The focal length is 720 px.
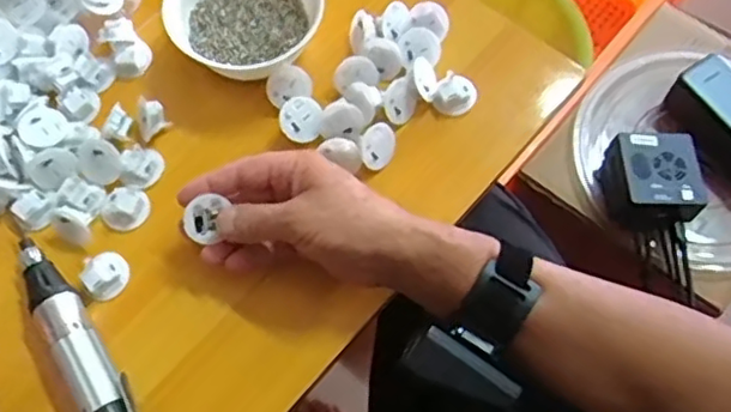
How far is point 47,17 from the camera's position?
0.55 metres

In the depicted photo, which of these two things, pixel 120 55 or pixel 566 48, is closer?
pixel 120 55

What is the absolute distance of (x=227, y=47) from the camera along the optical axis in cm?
55.4

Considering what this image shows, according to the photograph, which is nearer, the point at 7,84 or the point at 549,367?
the point at 549,367

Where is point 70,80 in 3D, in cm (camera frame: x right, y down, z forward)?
(-22.3, -9.4, 54.5)

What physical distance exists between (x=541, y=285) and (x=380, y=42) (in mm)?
226

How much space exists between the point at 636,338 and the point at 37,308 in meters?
0.37

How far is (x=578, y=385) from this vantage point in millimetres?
426

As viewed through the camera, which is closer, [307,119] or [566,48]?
[307,119]

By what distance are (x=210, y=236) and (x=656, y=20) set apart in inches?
21.65

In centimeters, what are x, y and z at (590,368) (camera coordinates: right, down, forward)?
(13.0, 9.4, 41.9)

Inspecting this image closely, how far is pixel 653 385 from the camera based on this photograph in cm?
40.4

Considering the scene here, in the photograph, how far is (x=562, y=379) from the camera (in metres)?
0.43

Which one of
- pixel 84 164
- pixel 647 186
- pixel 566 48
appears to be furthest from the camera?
pixel 566 48

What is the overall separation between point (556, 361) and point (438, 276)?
0.09 meters

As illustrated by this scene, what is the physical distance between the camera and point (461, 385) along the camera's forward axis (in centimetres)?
42.6

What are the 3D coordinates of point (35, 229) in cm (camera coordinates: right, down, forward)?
(-23.5, 1.7, 51.4)

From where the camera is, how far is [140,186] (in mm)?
524

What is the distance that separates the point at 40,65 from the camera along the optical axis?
0.54 metres

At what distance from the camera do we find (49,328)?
0.46 m

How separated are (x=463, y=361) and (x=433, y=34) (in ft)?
0.82

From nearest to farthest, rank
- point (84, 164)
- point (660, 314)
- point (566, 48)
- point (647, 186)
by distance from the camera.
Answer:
1. point (660, 314)
2. point (84, 164)
3. point (647, 186)
4. point (566, 48)

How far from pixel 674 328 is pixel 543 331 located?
72 millimetres
